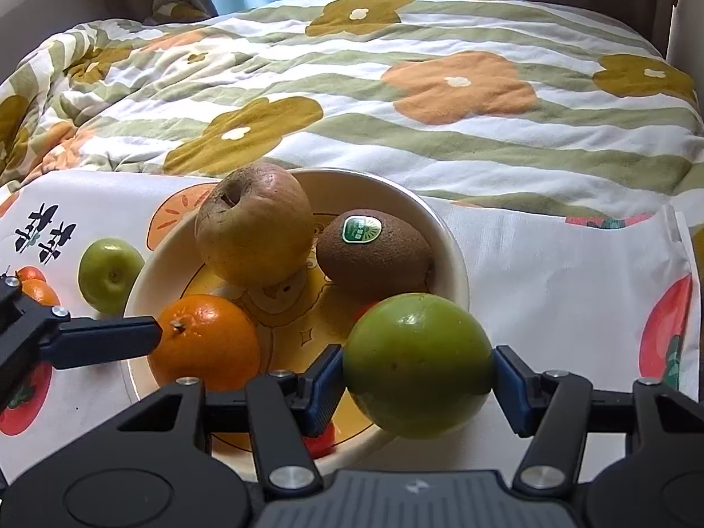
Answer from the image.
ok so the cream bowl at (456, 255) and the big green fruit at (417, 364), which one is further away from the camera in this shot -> the cream bowl
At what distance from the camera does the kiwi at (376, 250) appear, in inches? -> 8.8 in
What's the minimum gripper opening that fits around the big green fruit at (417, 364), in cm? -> 4.5 cm
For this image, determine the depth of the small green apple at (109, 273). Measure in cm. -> 22.8 cm
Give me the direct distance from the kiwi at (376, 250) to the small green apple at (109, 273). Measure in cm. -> 18.1 cm
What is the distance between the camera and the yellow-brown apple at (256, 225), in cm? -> 21.0 cm
